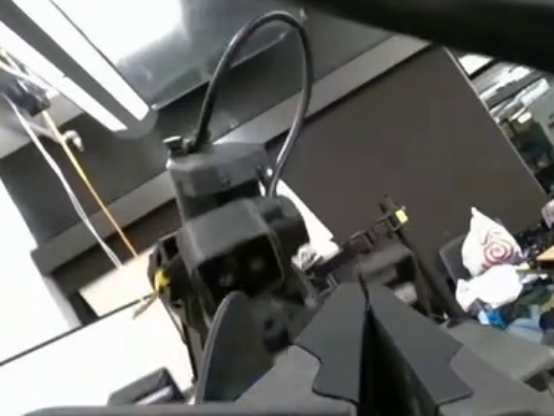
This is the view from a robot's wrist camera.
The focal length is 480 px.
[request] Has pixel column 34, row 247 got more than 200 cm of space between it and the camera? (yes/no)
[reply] Yes
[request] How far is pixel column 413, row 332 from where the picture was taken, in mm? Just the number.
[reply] 76
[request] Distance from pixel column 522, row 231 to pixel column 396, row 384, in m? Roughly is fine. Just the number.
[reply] 3.47
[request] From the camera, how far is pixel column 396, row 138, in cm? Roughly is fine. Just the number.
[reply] 329
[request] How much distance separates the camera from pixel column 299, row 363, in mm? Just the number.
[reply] 67
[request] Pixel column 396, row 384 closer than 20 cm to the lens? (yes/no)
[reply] Yes
